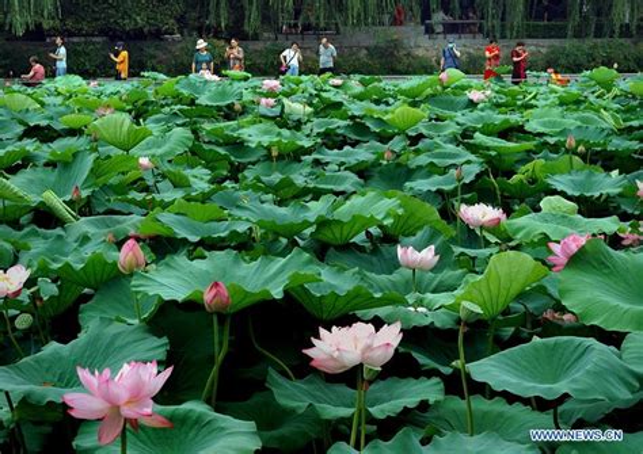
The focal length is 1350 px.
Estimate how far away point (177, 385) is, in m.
3.280
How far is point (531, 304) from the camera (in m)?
3.423
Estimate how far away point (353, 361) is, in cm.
310.3
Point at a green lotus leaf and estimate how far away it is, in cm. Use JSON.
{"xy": [229, 274], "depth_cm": 336.1}
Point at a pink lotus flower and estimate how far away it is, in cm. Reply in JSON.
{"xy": [118, 399], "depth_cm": 299.5}
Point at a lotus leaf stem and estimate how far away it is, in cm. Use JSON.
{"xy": [464, 380], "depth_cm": 316.8}
